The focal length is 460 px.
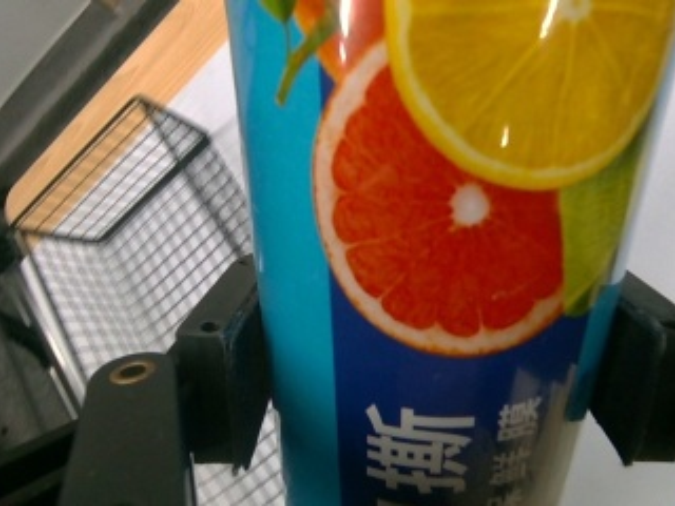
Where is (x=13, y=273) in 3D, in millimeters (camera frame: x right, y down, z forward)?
(-941, 58, 1401)

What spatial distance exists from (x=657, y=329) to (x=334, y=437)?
0.171 ft

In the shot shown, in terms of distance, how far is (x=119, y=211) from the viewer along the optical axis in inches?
16.54

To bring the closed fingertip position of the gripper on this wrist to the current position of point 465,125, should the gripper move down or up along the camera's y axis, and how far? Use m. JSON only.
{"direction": "up", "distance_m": 0.021}

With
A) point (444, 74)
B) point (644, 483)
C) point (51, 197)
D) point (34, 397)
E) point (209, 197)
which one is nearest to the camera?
point (444, 74)

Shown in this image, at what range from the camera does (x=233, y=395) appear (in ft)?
0.241

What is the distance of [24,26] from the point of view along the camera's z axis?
124.0 centimetres

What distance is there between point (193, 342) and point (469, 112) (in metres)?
0.052

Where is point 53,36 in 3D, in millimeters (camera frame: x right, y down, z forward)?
(-765, -586, 1291)

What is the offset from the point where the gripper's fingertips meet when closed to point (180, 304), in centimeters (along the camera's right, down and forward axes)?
(-14.6, 3.5, 27.2)

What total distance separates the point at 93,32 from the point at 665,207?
1474mm

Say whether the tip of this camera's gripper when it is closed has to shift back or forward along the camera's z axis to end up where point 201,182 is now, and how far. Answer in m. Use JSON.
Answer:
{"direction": "forward", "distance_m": 0.278}

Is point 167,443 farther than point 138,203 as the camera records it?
No

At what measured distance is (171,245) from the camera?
394 mm

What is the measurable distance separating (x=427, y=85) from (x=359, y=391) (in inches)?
1.64

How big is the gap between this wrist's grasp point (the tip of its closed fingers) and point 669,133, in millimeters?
247

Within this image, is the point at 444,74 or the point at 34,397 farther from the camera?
the point at 34,397

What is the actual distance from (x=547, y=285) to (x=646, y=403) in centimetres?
3.2

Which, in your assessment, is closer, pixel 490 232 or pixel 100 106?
pixel 490 232

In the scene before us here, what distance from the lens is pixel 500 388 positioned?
0.061 meters

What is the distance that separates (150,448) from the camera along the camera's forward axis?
5.5 cm

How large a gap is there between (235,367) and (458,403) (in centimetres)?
3.5

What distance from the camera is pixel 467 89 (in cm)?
4.6

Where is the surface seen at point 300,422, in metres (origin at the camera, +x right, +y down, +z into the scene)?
(-0.006, 0.028, 0.075)

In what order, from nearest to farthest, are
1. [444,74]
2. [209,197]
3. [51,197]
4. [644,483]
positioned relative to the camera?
1. [444,74]
2. [644,483]
3. [209,197]
4. [51,197]

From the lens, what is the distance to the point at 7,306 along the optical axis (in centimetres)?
139.4

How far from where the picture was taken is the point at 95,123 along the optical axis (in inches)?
17.99
